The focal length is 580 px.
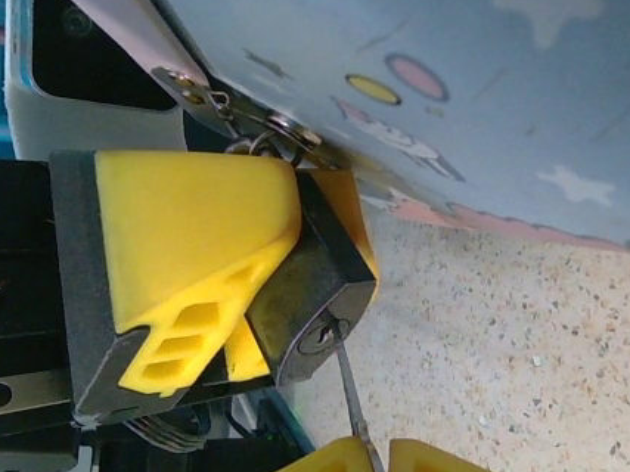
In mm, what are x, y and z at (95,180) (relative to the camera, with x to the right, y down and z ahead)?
(-40, -10, 111)

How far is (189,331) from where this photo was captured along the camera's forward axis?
11.4 centimetres

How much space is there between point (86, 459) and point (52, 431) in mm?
173

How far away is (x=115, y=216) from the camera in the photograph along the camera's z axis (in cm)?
10.5

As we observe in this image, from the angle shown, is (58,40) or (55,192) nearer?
(55,192)

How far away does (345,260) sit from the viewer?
98mm

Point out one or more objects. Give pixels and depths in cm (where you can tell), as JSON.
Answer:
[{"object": "small metal latch", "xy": [264, 127], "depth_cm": 11.2}, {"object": "tin", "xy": [565, 44]}]

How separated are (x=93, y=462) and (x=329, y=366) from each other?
0.570ft

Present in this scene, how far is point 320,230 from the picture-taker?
3.97 inches

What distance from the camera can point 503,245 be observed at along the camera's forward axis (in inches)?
8.31

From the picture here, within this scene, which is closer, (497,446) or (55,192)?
(55,192)

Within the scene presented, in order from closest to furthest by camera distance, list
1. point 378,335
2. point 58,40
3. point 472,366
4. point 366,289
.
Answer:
point 366,289 → point 58,40 → point 472,366 → point 378,335

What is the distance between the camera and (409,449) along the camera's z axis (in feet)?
0.274

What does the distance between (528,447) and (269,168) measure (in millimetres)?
141

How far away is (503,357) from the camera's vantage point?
20.3 centimetres

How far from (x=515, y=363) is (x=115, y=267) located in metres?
0.145

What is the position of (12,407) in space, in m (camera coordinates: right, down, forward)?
(-0.072, 0.041, 0.144)

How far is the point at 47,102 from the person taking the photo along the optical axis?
167 millimetres
